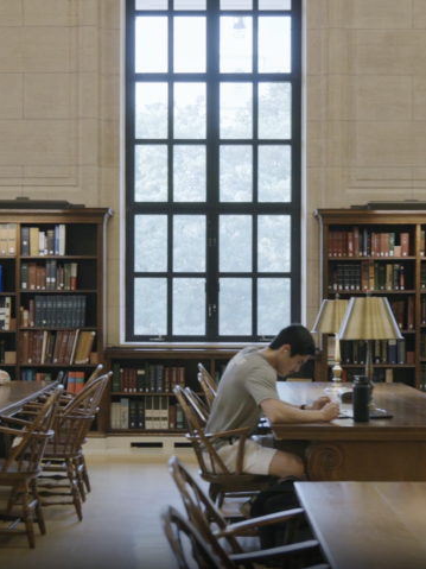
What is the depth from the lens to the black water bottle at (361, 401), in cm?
430.5
